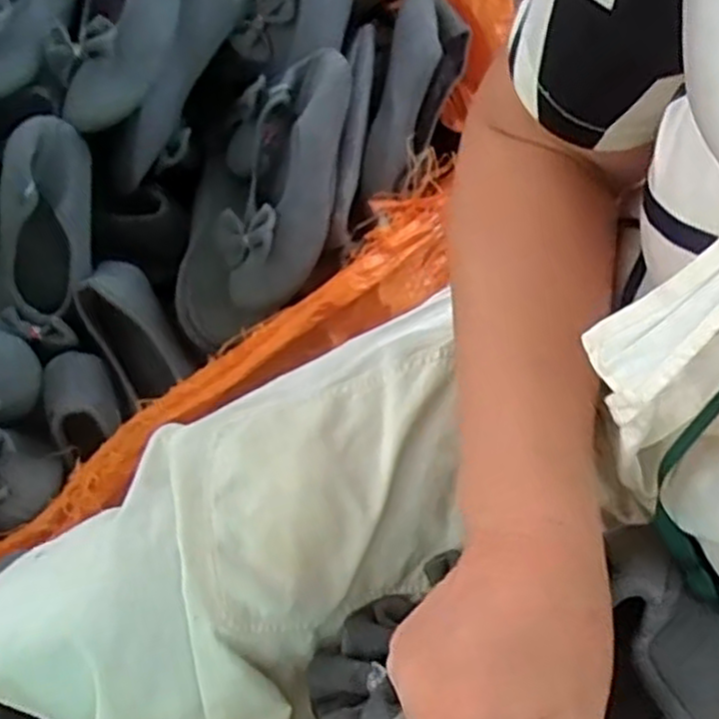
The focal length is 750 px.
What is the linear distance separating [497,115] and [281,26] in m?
0.48

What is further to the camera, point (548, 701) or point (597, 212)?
point (597, 212)

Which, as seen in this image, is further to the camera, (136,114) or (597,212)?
(136,114)

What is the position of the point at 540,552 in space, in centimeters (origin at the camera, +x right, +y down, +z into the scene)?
(6.5, 7.0, 27.0)

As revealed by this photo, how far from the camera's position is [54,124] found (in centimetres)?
65.5

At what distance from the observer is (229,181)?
29.86 inches

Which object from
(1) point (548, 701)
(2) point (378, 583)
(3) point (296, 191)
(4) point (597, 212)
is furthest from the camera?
(3) point (296, 191)

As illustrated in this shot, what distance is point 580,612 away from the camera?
0.26m

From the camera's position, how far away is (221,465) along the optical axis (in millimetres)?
385

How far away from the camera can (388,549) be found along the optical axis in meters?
0.38

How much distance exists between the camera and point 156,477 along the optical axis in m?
0.40

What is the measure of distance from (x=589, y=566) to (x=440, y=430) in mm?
132

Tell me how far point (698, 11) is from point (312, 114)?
1.587ft

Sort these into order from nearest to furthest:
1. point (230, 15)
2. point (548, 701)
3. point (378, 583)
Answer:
point (548, 701) → point (378, 583) → point (230, 15)

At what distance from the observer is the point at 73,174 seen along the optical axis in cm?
67.1

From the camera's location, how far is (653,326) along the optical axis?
226 mm

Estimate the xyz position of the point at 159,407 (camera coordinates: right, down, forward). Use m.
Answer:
(-0.164, 0.040, 0.601)

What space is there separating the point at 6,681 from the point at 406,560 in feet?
0.68

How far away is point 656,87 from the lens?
0.932ft

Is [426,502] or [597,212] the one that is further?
[426,502]

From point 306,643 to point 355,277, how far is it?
1.010 feet

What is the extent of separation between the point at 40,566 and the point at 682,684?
31.0 cm

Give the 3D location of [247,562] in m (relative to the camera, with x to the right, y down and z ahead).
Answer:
(-0.055, 0.098, 0.355)
